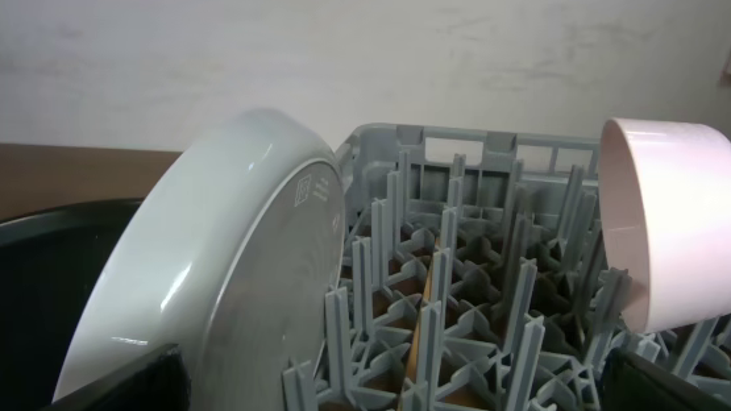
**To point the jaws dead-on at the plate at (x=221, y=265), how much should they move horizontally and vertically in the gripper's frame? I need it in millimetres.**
41 mm left, then 16 mm up

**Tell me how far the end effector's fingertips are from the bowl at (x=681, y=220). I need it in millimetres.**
~163 mm

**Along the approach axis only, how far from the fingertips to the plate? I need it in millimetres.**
~17 mm

